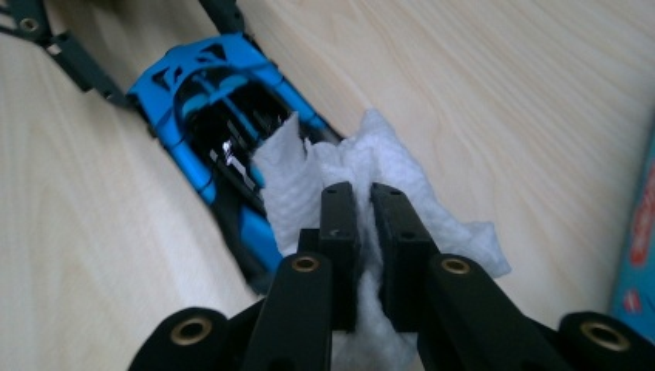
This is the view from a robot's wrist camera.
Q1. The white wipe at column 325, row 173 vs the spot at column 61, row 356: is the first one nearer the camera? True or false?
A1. True

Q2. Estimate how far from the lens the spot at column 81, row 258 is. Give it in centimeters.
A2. 14.4 centimeters

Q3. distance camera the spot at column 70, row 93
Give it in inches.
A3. 7.2 inches

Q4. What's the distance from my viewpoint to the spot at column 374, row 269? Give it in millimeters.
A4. 84 millimeters

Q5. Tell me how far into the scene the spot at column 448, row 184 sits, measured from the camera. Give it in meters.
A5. 0.159 meters

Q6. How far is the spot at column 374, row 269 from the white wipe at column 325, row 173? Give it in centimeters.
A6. 3.0 centimeters

